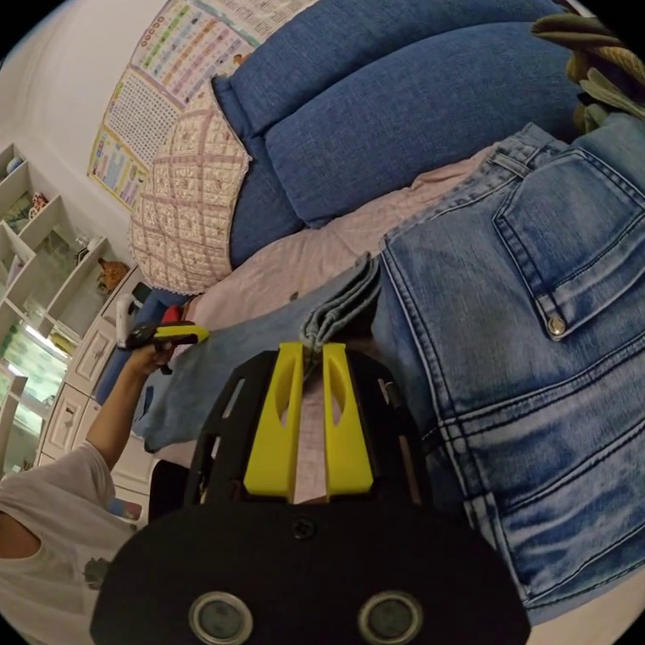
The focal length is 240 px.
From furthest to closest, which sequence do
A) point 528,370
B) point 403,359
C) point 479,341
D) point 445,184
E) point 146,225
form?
1. point 146,225
2. point 445,184
3. point 403,359
4. point 479,341
5. point 528,370

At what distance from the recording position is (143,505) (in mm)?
1128

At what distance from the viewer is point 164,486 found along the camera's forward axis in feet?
1.327

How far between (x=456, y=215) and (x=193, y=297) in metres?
1.132

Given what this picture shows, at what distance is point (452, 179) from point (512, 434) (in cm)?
50.4

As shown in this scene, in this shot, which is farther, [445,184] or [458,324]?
[445,184]

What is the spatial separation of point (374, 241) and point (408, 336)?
1.126 ft

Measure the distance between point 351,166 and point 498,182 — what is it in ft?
1.168

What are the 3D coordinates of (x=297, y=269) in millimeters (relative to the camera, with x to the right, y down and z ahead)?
(-60, -132, 580)

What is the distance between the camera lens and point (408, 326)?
178mm

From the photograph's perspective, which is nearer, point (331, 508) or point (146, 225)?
point (331, 508)

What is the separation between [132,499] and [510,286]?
7.234 ft

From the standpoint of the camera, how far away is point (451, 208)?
238 mm

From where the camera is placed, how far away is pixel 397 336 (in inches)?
7.26

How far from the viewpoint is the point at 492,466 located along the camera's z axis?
0.088 metres

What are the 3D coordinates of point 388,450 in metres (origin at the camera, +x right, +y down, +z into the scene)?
(0.021, 0.039, 0.065)

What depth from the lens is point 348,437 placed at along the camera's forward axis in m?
0.070

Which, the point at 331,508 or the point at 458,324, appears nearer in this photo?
the point at 331,508

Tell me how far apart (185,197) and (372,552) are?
96.5cm

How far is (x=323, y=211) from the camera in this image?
1.964ft

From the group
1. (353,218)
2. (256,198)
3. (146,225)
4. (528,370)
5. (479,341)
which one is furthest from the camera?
(146,225)

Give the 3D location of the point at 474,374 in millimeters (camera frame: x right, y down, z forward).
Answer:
(88, 28, 120)

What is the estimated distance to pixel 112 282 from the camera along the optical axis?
4.603 feet
